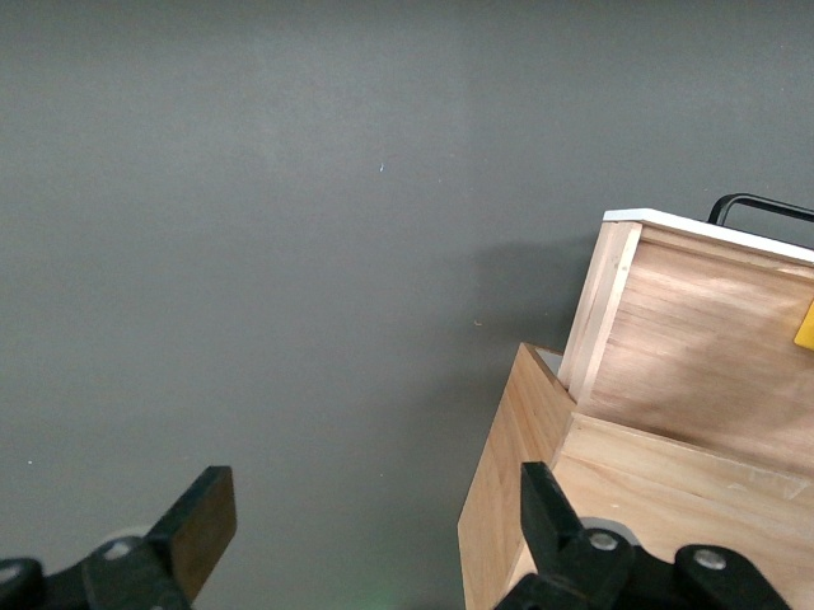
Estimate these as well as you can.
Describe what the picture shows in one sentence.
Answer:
A gripper's two dark fingers reach into view over a grey surface, with a light wooden box-like structure on the right.
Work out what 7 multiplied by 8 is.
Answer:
7 multiplied by 8 is 56.
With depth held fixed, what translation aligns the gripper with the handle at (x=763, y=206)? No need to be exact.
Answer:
30 centimetres right and 13 centimetres up.
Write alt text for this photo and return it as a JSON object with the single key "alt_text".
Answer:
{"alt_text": "A wooden box-like object with a white edge and a black handle on a plain grey surface, with black gripper fingers at the bottom of the view."}
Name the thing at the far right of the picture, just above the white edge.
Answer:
a black handle
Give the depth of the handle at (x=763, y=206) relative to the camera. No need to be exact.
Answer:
Approximately 40 centimetres.
